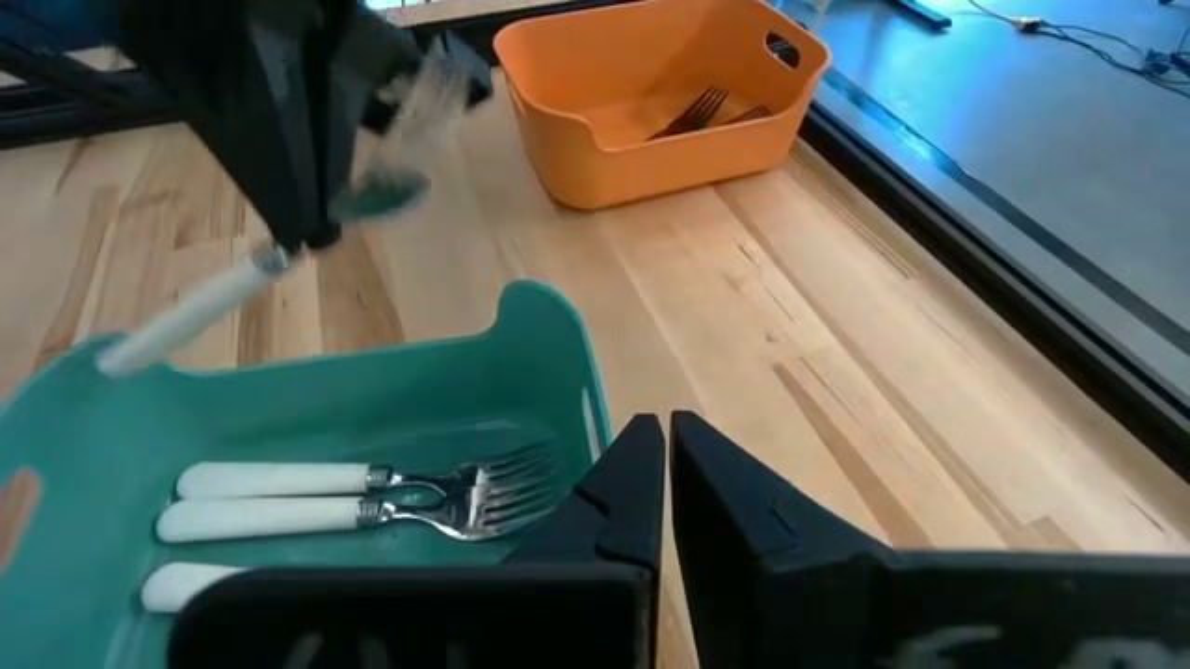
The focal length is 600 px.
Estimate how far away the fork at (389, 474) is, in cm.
26.3
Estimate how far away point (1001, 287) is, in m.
0.339
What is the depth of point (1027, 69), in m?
2.434
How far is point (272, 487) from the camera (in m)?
0.261
